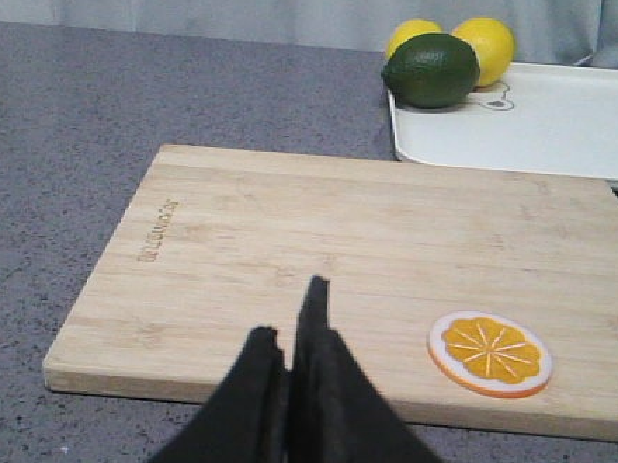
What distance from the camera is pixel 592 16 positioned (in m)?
0.755

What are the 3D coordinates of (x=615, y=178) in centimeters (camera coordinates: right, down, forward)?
(23.0, -4.0, 52.1)

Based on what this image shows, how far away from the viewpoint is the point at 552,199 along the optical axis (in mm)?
479

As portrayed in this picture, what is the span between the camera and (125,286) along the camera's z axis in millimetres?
364

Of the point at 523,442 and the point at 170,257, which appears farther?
the point at 170,257

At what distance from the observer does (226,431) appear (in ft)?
0.277

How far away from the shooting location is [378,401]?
0.094 meters

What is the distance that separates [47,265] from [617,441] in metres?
0.314

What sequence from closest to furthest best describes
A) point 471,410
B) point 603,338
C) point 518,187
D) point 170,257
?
point 471,410
point 603,338
point 170,257
point 518,187

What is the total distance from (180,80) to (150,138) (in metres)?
0.137

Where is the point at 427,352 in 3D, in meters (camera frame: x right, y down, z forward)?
(0.058, 0.059, 0.337)

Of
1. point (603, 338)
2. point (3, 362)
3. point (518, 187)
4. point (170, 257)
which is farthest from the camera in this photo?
point (518, 187)

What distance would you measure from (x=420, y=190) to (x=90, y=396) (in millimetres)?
260

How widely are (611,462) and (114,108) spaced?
18.69 inches

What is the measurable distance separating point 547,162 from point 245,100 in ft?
0.901

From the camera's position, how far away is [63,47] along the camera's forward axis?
0.736 metres

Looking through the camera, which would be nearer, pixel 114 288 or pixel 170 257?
pixel 114 288

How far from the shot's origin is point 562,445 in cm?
31.5

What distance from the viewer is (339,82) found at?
27.60 inches

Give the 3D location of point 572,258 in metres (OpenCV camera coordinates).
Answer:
(0.158, 0.016, 0.417)

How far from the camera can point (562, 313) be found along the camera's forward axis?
37.1 cm

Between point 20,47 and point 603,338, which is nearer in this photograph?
point 603,338

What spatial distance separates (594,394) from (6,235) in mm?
344
